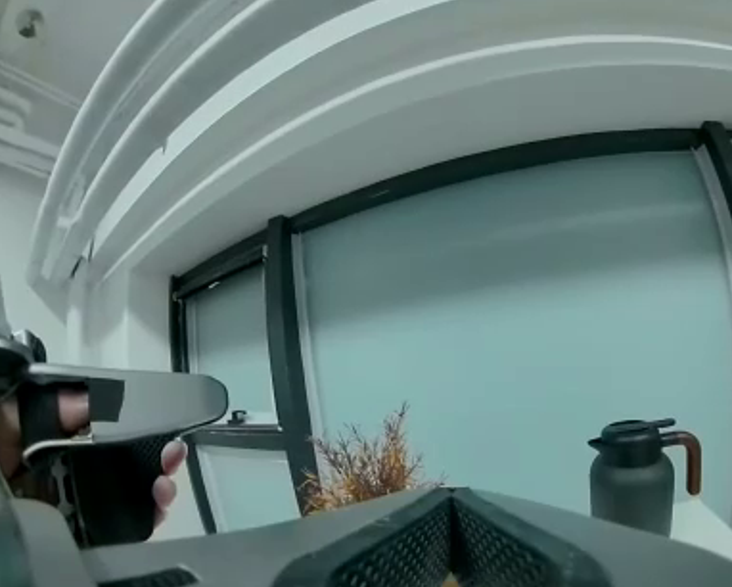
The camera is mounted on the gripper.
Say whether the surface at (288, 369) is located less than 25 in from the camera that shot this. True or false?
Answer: false
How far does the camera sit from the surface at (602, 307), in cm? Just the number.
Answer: 66.8
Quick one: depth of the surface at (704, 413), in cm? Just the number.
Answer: 42.3
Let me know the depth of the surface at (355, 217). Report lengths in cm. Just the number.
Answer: 118.6
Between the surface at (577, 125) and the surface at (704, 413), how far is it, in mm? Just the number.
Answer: 1001
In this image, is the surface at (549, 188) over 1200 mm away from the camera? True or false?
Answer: false
